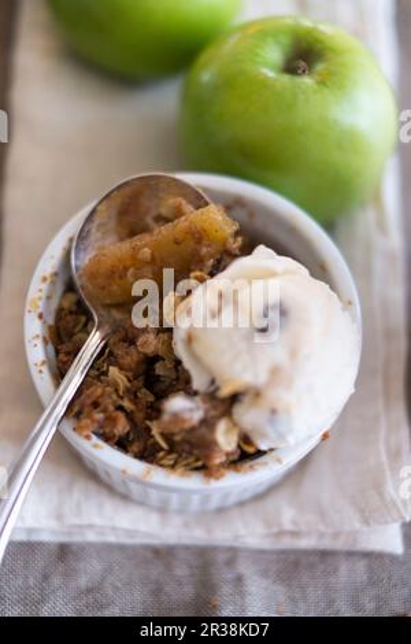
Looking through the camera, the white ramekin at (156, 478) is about 36.5 centimeters away.
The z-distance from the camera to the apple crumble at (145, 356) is 37.4 centimeters.
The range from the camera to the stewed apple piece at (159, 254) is 37.9 centimeters.
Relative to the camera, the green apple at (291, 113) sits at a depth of 40.2 centimeters.
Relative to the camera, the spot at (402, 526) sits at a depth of 41.4 centimeters.
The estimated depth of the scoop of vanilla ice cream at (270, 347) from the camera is 34.6 centimeters.
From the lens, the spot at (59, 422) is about 37.0 centimeters away.
